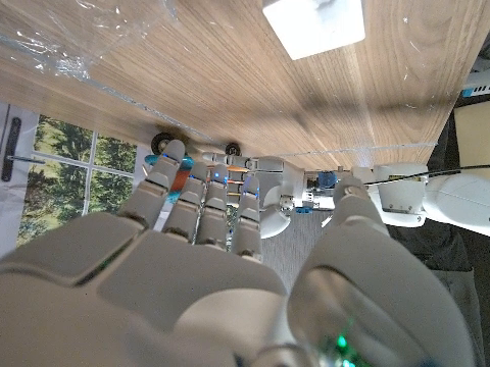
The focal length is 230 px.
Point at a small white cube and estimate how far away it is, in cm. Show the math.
Position in the image: (313, 23)
Endpoints: (274, 30), (363, 30)
Apparent size = 363 - 274 = 89 px
Actual size ≈ 6.0 cm
Depth = focal length · actual size / apparent size = 230 · 6.0 / 89 = 15.5 cm
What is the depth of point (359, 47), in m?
0.240
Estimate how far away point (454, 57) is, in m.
0.242
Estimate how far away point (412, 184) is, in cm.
31.7
